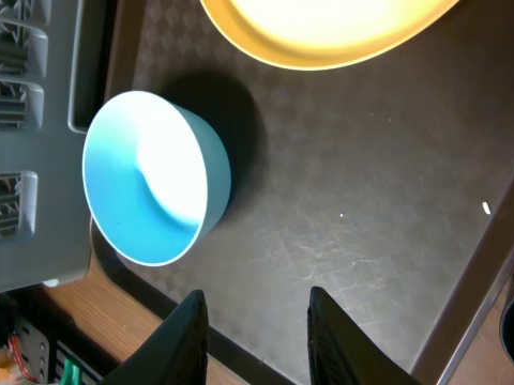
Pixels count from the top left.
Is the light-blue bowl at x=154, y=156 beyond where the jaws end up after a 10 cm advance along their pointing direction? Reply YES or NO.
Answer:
YES.
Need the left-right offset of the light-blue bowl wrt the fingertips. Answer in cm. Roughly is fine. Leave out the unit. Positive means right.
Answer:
-8
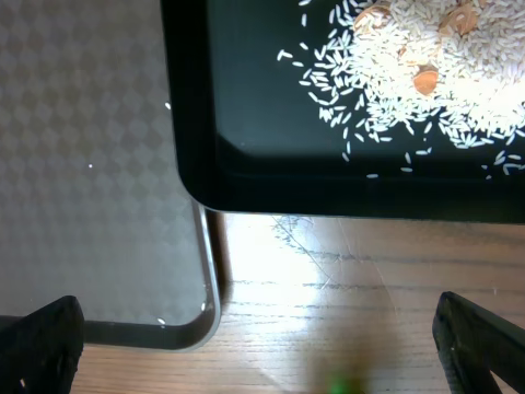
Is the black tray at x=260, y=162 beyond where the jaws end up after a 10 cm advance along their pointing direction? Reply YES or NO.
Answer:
YES.
